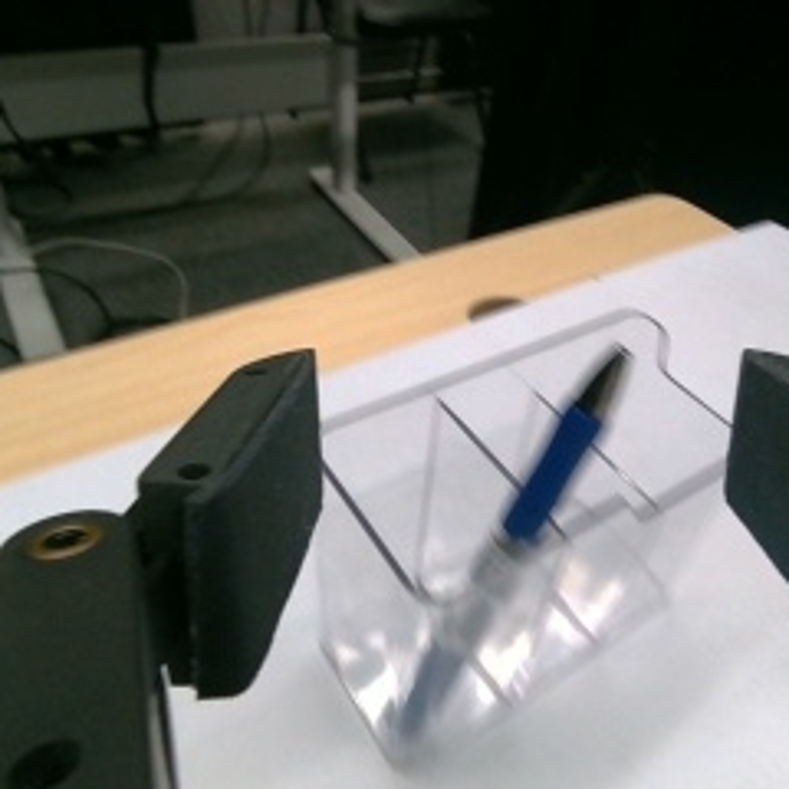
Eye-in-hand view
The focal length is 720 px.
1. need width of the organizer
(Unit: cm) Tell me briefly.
It measures about 14.4cm.
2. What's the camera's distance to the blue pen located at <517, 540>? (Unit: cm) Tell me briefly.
Depth: 17.1cm.
